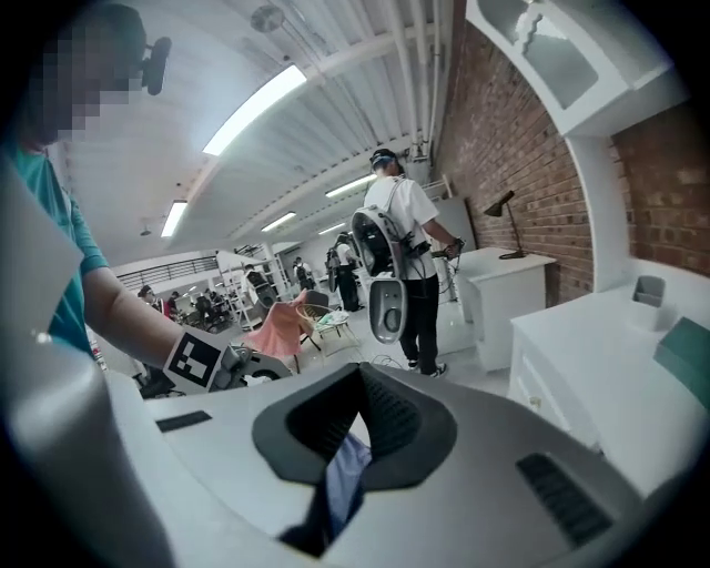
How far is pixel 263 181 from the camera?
8.503ft

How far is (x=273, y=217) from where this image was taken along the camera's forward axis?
408.9cm

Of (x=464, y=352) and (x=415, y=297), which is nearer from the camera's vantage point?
(x=415, y=297)

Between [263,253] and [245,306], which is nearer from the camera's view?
[245,306]

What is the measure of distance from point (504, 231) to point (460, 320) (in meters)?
1.107

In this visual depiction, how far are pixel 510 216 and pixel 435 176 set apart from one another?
9.970 ft

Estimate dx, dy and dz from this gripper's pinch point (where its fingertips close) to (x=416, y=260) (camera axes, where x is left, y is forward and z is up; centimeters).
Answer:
(-35.5, 90.4, 18.9)

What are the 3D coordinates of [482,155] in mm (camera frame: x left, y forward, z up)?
(-1164, 1177, 1209)

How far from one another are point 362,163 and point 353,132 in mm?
743

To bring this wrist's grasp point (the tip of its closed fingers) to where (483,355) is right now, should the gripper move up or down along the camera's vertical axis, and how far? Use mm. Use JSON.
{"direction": "down", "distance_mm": 498}

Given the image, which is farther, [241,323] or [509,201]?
[241,323]

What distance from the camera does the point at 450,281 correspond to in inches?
90.96

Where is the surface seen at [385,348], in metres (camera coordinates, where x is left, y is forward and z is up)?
(-0.281, 1.795, -0.743)

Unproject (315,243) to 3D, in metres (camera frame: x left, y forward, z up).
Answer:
(1.406, 5.157, 1.221)

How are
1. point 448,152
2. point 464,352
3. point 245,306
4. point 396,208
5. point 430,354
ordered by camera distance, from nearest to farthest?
1. point 396,208
2. point 430,354
3. point 464,352
4. point 448,152
5. point 245,306

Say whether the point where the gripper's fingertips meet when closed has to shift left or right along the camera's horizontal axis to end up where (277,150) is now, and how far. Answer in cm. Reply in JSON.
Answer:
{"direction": "left", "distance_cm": 120.1}

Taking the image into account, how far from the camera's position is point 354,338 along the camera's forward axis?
7.375 feet

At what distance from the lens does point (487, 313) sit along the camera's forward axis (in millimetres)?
915

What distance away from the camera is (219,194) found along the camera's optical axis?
231.4 centimetres

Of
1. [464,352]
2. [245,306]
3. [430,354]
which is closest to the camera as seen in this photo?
[430,354]

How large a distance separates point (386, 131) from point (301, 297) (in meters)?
2.899

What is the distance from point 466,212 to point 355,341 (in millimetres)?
2362

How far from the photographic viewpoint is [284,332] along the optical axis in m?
1.646

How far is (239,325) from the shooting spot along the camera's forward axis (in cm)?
425.2

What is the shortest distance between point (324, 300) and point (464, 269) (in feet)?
5.446

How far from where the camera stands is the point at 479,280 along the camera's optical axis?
89.9cm

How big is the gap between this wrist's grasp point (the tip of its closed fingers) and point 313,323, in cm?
181.0
